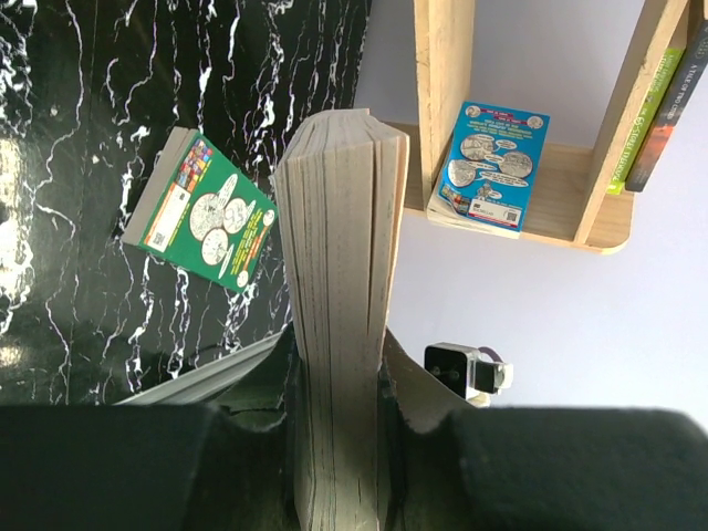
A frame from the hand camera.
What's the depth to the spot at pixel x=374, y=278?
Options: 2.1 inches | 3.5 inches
3.5 inches
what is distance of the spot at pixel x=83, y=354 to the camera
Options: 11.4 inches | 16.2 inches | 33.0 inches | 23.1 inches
16.2 inches
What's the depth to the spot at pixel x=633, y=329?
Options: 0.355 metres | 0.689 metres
0.689 metres
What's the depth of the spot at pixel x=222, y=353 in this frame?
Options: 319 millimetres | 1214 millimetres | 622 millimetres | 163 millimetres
622 millimetres
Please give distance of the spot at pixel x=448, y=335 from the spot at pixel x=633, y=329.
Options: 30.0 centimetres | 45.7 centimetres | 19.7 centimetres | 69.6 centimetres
30.0 centimetres
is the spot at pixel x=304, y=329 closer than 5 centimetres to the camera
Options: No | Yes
No
